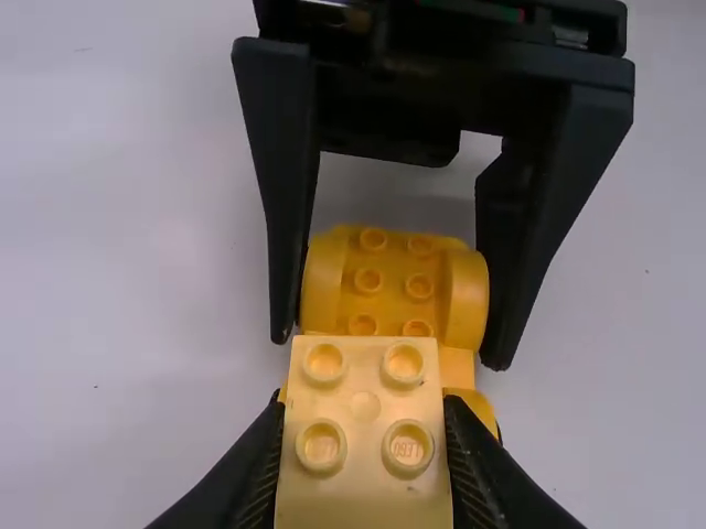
What depth does the camera see the pale-yellow four-stud block at [364, 433] at? Use a full sentence.
The distance from the camera to the pale-yellow four-stud block at [364, 433] is 8.3 cm.
What depth does the camera see the point at [471, 488] at? Use a full sentence.
The distance from the camera to the point at [471, 488] is 6.7 cm.
What depth does the camera see the point at [457, 417] at? Use a full sentence.
The distance from the camera to the point at [457, 417] is 8.1 cm.
What depth does the camera see the point at [194, 238] at? Use a full sentence.
The distance from the camera to the point at [194, 238] is 16.6 cm.
What depth does the camera see the point at [164, 315] at? Use a full sentence.
The distance from the camera to the point at [164, 315] is 14.8 cm.
What depth does the camera see the point at [108, 370] at? Use a full sentence.
The distance from the camera to the point at [108, 370] is 13.7 cm.
From this vantage point, how far off is the point at [115, 306]? Use a full sentence.
From the lens, the point at [115, 306] is about 14.9 cm away.
